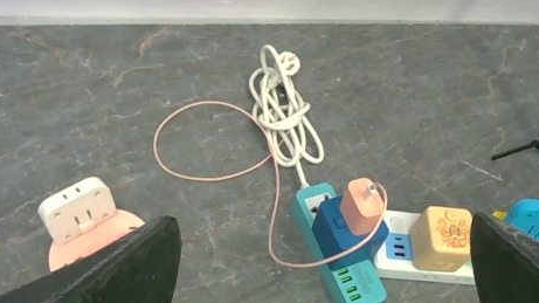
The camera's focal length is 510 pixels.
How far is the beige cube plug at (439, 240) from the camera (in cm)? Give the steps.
Real span ≈ 7.1 cm
Endpoints: (438, 270), (441, 207)
Span in pixels = √((441 - 438)² + (270 - 207)²) = 63 px
Depth = focal length · real span / span in pixels = 510 · 7.1 / 63 = 57.5 cm
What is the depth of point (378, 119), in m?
0.74
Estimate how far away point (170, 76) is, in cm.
69.3
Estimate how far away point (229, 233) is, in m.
0.58
